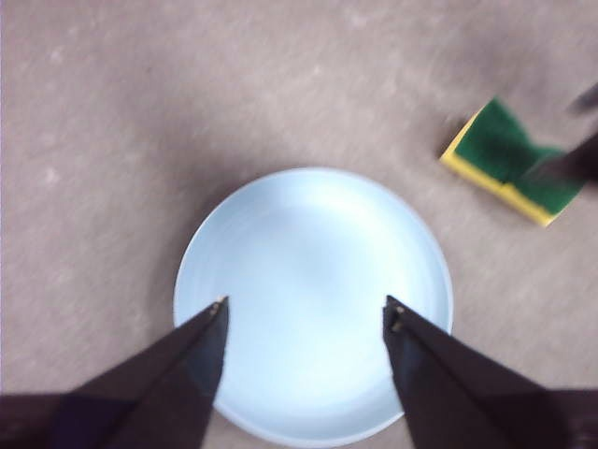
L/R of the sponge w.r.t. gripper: right
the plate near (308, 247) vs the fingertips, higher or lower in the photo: higher
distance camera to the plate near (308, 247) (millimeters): 343
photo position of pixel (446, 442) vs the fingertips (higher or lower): lower
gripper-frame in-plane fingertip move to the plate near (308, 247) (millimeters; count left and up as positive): (-2, -66)
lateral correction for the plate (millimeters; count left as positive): -2
